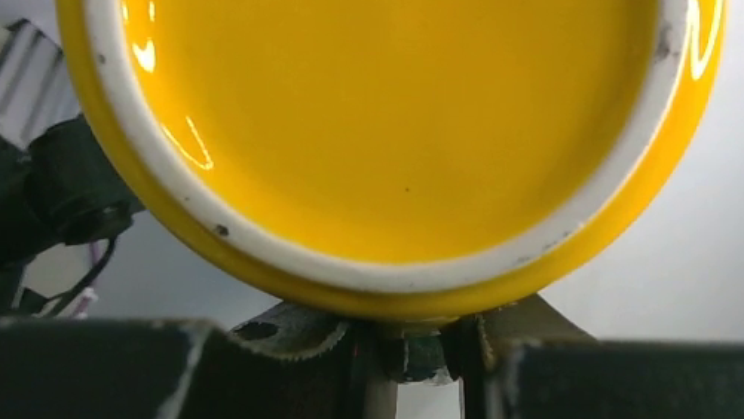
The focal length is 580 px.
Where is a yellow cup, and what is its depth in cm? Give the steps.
Location: (391, 45)
Edges: (67, 56), (718, 56)
Apparent size = 718 − 67 = 651 px
Physical size ≈ 8.7 cm
Distance = focal length × physical size / apparent size = 580 × 8.7 / 651 = 7.8 cm
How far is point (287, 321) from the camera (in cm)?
8.0
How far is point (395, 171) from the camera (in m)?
0.080
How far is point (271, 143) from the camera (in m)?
0.080
